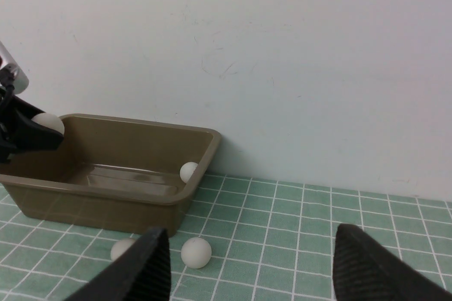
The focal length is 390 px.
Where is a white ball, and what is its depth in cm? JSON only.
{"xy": [196, 253], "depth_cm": 50.3}
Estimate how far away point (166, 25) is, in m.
0.61
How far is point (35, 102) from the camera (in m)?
0.73
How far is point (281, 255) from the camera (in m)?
0.55
